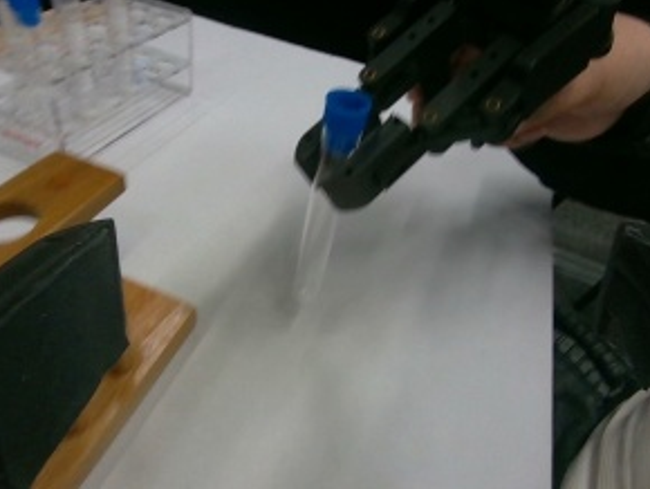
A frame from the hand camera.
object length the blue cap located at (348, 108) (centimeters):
2.3
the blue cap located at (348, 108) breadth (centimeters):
1.6
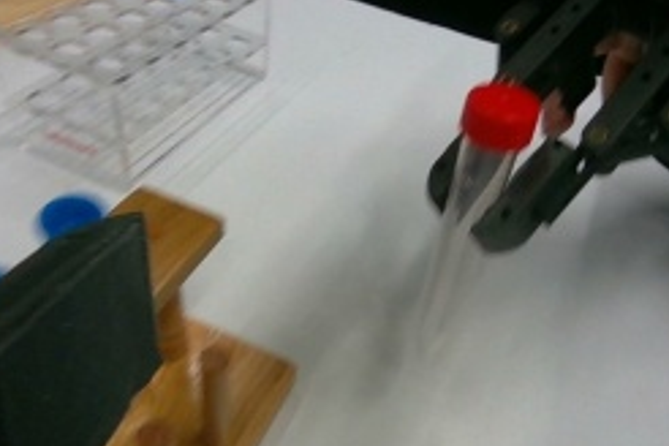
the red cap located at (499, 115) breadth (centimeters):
2.0
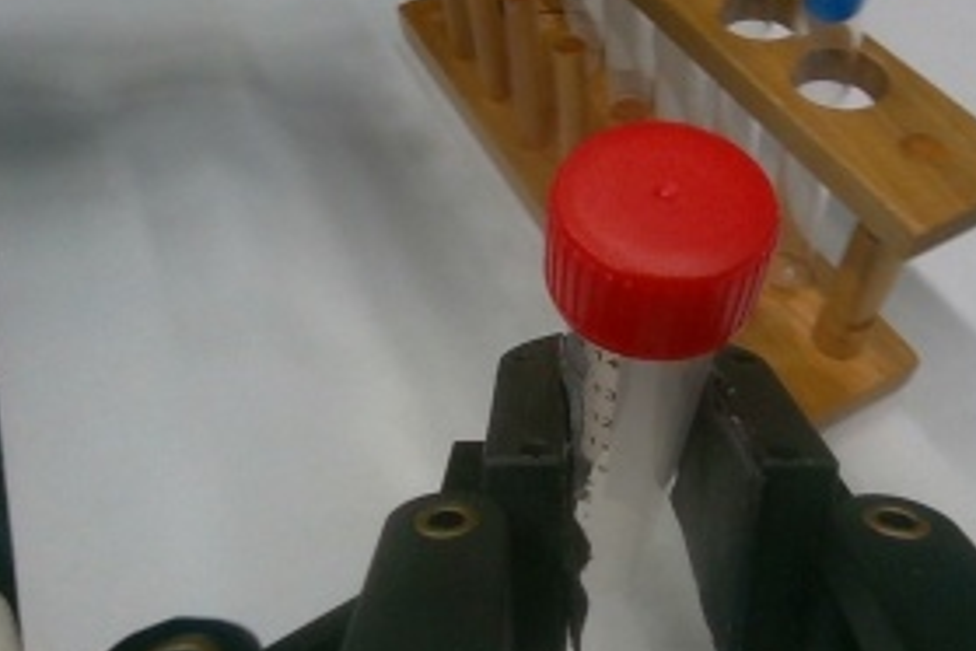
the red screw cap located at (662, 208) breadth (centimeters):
1.7
